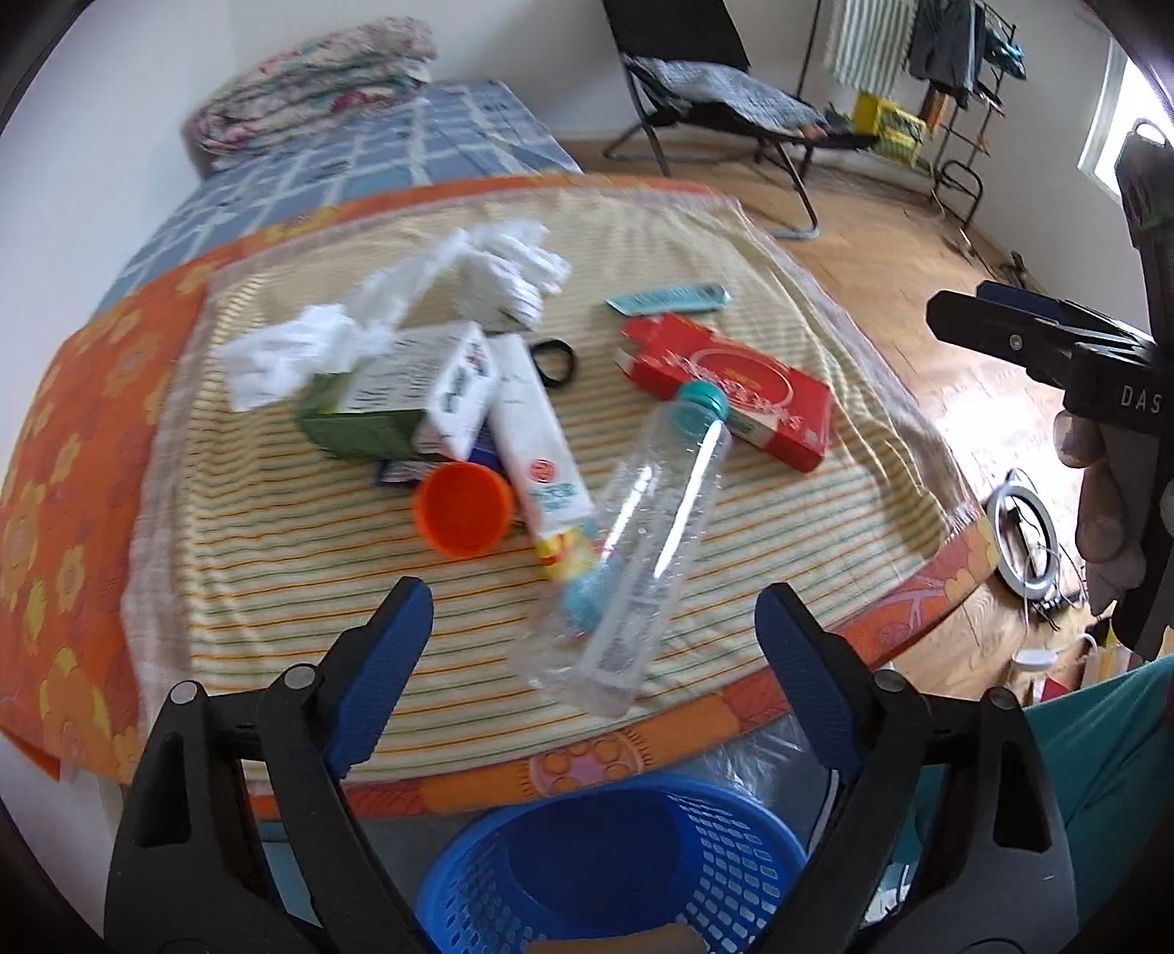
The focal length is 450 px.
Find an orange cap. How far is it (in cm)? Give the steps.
Pixel: (462, 508)
Edges: (429, 474), (497, 542)
Size in pixels = sqrt((497 - 429)^2 + (542 - 474)^2) = 96 px
Real size ≈ 4.6 cm
Distance = focal length * real size / size in pixels = 450 * 4.6 / 96 = 21.6 cm
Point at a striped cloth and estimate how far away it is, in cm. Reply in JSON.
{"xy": [291, 548], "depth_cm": 21.0}
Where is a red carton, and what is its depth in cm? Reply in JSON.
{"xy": [780, 409], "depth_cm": 26.9}
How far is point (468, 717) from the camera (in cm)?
18.3
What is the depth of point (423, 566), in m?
0.216
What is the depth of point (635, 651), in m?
0.205
